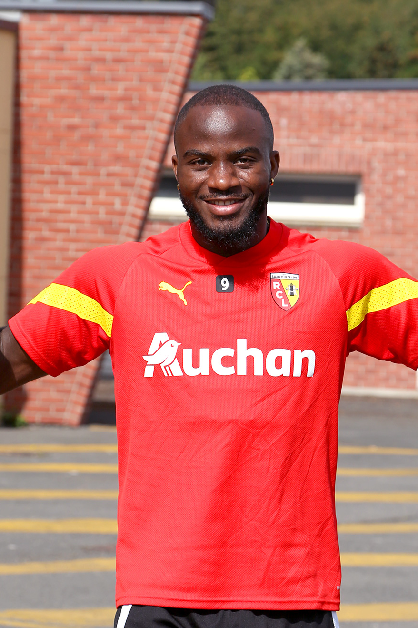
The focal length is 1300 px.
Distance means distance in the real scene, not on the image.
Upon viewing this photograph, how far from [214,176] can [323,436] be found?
0.61 m

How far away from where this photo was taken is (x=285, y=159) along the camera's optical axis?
2208 cm

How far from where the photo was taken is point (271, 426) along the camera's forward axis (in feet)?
8.89

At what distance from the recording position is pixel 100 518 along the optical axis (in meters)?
9.81

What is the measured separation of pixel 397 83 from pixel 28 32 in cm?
809

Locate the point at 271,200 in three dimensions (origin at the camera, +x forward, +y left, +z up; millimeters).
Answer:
(22459, -1080, 1944)

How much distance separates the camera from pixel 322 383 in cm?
279

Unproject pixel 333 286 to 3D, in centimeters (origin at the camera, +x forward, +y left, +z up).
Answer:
(286, -28, 6)

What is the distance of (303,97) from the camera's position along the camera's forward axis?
22.2 metres

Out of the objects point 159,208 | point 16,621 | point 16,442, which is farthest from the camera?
point 159,208

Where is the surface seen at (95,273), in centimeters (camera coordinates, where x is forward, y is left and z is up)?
(292, 25, 9)

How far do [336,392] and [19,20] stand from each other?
537 inches

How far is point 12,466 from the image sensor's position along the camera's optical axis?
1250 centimetres

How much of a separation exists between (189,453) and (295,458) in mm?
227

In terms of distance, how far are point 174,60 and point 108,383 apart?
28.3ft

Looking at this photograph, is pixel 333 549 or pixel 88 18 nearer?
pixel 333 549

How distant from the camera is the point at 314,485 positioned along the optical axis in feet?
9.04

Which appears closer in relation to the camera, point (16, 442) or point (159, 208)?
point (16, 442)

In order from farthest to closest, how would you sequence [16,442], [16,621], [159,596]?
[16,442]
[16,621]
[159,596]

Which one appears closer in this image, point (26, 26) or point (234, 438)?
point (234, 438)

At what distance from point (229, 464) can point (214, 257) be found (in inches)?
18.6

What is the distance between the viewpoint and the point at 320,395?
2.79 metres

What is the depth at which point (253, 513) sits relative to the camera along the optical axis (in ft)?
8.82
